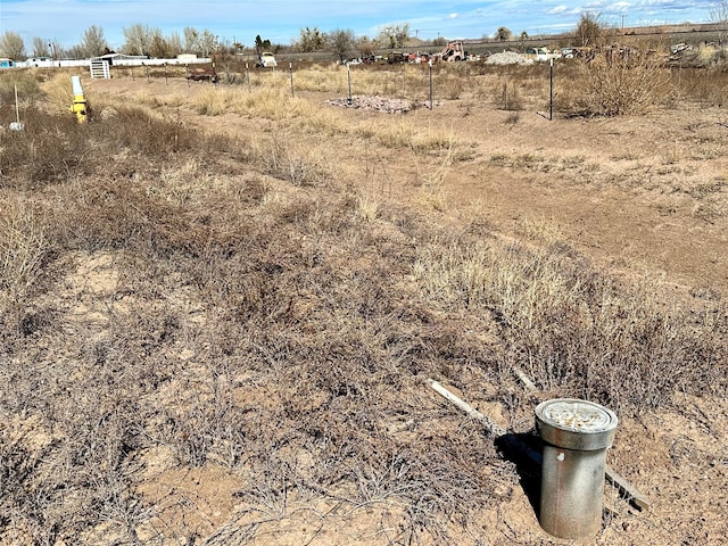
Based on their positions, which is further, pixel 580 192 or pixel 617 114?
pixel 617 114

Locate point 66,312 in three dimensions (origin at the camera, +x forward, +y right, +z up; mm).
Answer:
(5270, -2347, -310)

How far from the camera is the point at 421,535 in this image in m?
3.07

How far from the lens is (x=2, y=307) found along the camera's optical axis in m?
5.09

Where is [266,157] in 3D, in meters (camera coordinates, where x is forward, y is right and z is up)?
(11.71, -1.71, 2.02)

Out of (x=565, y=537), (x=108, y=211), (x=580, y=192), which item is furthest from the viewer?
(x=580, y=192)

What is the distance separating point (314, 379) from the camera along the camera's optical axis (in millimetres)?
4195

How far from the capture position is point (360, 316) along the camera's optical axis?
5.07m

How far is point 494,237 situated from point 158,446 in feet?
17.1

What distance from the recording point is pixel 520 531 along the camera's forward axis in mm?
3117

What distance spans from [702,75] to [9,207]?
21.9 meters

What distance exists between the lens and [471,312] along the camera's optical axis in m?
5.36

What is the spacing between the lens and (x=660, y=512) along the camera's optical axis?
3223mm

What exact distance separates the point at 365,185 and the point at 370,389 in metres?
7.17

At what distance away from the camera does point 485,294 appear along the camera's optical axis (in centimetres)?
555

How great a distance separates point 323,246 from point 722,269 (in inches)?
168

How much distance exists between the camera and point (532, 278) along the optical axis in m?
5.84

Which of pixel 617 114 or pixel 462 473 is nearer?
pixel 462 473

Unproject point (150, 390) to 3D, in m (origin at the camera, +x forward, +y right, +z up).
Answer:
(4.17, -1.33, -0.73)

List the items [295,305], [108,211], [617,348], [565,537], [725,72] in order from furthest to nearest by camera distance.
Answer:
1. [725,72]
2. [108,211]
3. [295,305]
4. [617,348]
5. [565,537]

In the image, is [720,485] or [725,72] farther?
[725,72]

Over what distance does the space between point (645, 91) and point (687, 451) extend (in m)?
14.0

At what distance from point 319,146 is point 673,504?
42.3 feet
